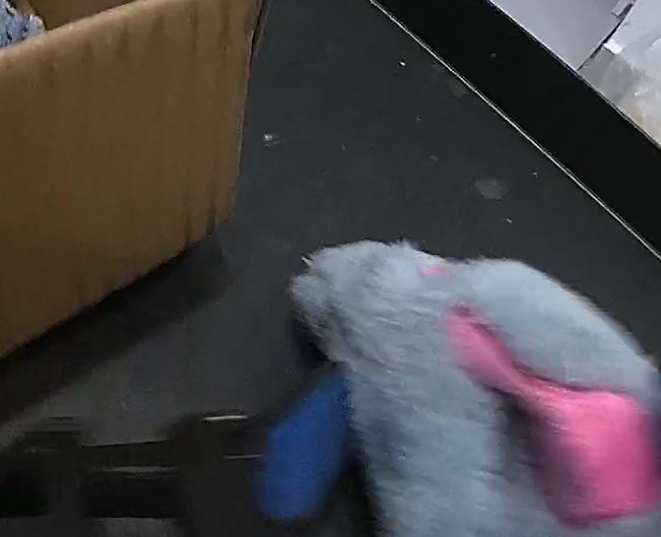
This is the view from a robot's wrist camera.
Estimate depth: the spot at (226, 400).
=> approx. 19.1cm
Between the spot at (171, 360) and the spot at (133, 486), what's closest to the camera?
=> the spot at (133, 486)
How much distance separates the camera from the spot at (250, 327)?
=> approx. 20.4cm
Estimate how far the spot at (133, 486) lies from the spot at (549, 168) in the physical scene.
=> approx. 20.9cm
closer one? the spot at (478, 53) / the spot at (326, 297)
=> the spot at (326, 297)
